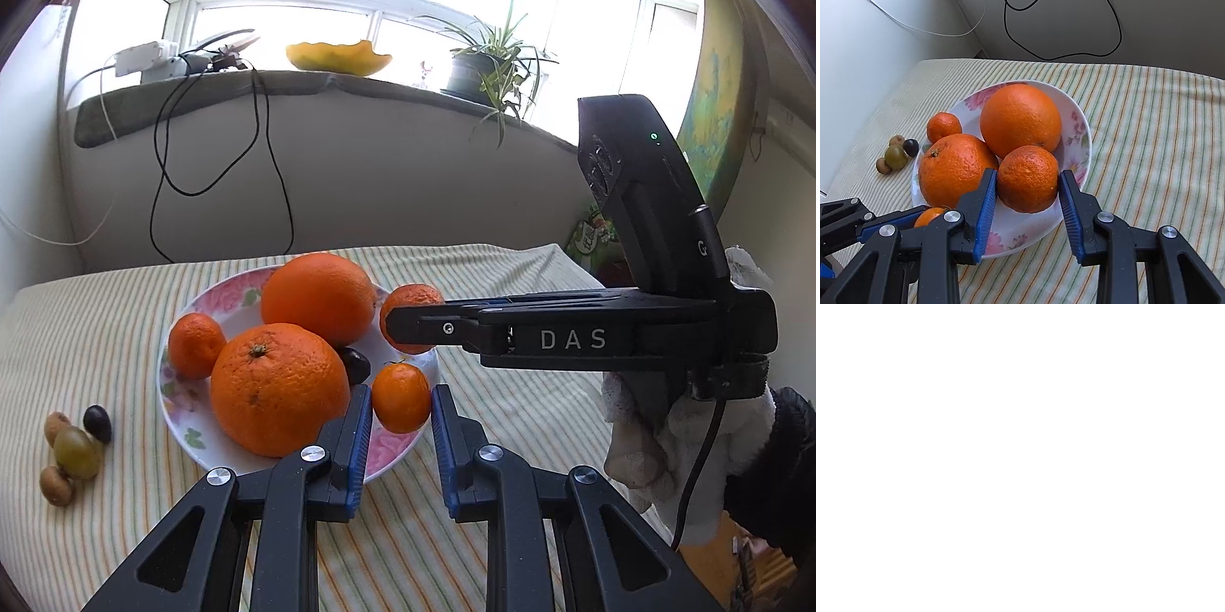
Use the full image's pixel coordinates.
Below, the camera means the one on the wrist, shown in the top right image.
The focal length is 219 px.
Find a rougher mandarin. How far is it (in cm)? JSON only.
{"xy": [1028, 178], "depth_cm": 10.4}
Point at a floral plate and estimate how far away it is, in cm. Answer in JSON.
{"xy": [1080, 123], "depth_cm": 16.6}
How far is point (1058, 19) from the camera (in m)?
0.440
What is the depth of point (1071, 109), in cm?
17.8
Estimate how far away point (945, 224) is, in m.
0.070
